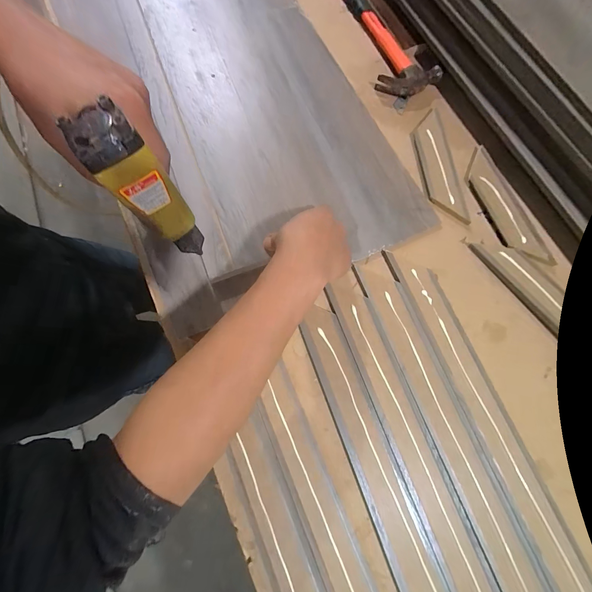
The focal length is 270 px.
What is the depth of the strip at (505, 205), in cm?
36.7
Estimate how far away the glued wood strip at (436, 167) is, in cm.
38.4
